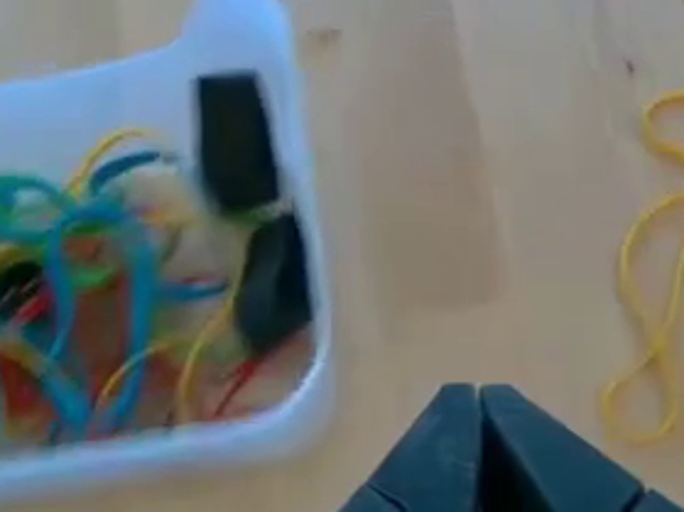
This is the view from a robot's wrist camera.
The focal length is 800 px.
nearest to cam (the spot at pixel (410, 449)|the spot at pixel (261, 388)) = spot at pixel (410, 449)
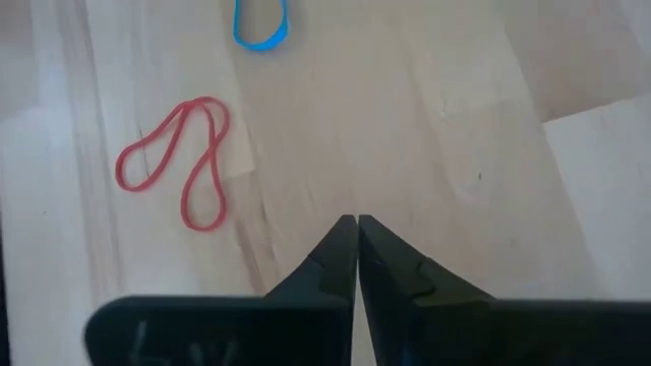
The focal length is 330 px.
nearest to cam (the spot at pixel (241, 22)|the spot at pixel (571, 256)) = spot at pixel (571, 256)
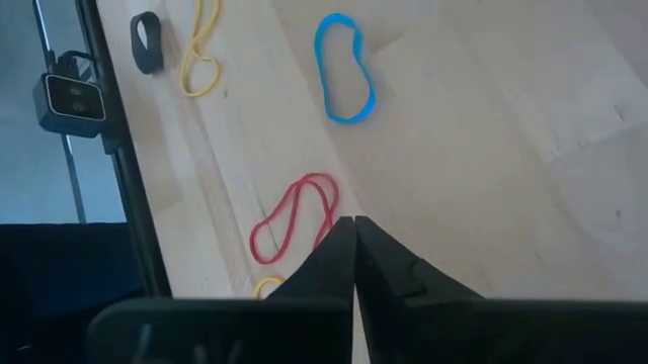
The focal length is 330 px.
nearest to cam (the spot at pixel (213, 138)|the spot at pixel (28, 148)) = spot at pixel (213, 138)
